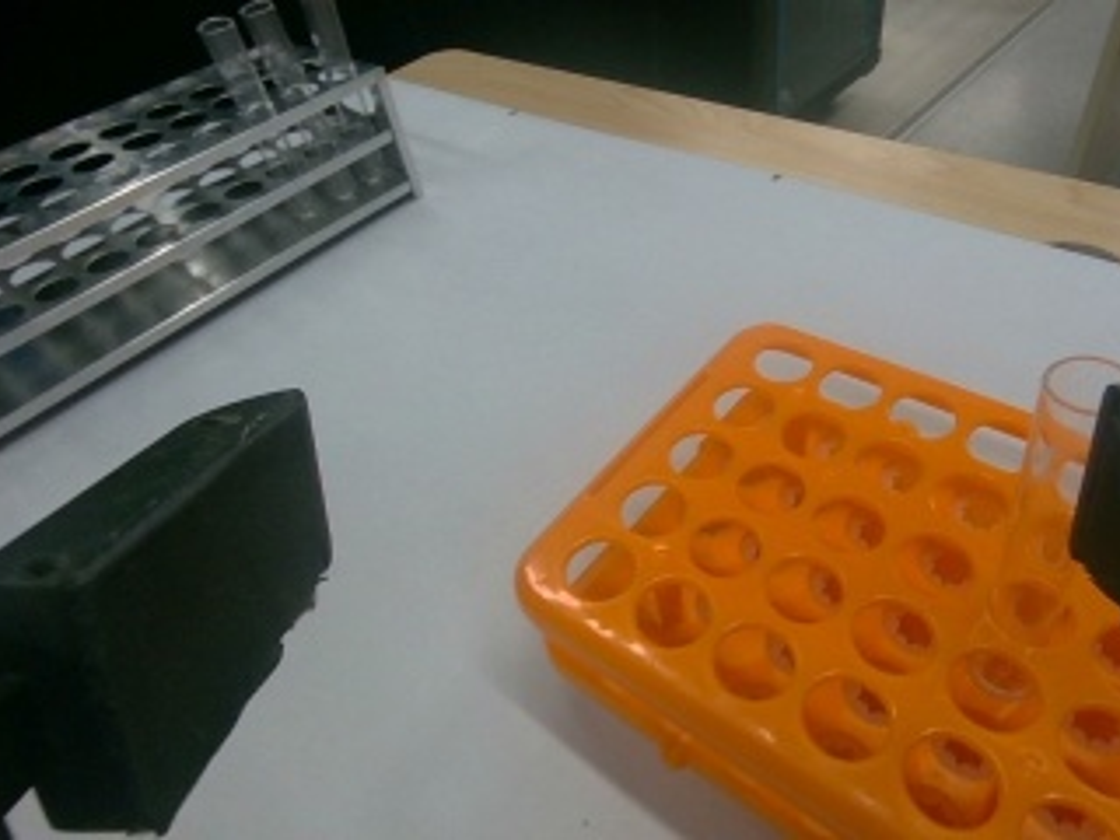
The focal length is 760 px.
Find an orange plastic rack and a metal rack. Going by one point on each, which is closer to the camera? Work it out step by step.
Orange plastic rack: at (754, 582), depth ≈ 18.3 cm
Metal rack: at (85, 239), depth ≈ 33.2 cm
Compare the depths: 18.3 < 33.2
Closer: orange plastic rack
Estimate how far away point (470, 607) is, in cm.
24.3
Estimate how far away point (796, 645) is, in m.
0.170
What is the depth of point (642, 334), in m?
0.328
